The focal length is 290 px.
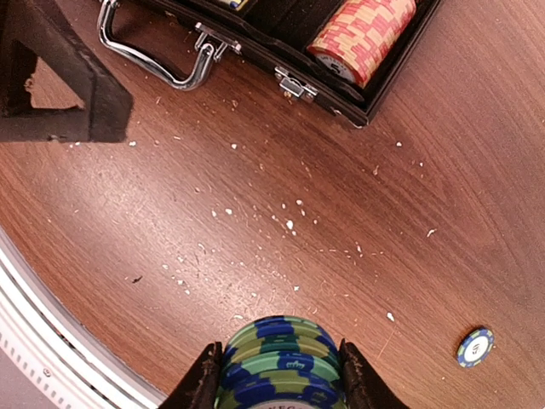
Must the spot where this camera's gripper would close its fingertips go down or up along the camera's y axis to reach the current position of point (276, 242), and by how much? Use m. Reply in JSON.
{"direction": "up", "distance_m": 0.029}

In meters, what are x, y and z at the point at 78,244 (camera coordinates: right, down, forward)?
(-0.154, 0.032, 0.187)

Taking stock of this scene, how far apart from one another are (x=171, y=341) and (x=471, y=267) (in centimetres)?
24.1

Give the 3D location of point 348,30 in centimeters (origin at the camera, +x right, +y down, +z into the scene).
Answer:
(3.8, -9.0, 13.0)

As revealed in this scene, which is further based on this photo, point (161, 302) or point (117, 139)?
point (161, 302)

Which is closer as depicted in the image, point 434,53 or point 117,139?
point 117,139

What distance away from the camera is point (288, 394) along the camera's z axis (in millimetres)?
64

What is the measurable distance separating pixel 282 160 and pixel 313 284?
0.278ft

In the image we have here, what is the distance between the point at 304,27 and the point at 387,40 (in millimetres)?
58

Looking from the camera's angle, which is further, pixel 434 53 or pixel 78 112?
pixel 434 53

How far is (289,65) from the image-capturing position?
0.465 ft

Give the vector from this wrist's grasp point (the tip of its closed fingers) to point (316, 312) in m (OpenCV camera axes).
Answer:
(0.026, 0.022, 0.100)

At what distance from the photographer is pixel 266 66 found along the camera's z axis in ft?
0.516

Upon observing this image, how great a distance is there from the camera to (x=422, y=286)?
0.190 meters

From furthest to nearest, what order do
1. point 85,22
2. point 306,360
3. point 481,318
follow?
1. point 481,318
2. point 85,22
3. point 306,360

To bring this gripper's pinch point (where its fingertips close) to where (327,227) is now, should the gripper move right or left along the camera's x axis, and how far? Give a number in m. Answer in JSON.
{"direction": "right", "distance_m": 0.031}

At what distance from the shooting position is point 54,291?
0.191 metres

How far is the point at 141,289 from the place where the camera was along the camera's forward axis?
0.624 feet

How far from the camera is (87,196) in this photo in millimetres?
183

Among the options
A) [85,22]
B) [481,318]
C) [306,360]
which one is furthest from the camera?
[481,318]

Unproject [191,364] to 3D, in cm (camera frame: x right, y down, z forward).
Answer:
(-6.7, 12.7, 19.7)

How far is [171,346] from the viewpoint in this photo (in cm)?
19.5

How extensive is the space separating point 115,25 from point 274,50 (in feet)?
0.448

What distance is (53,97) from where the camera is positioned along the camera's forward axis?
6.88 inches

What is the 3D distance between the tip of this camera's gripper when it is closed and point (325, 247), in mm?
103

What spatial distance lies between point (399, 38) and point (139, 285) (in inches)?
9.54

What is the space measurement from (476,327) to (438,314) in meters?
0.051
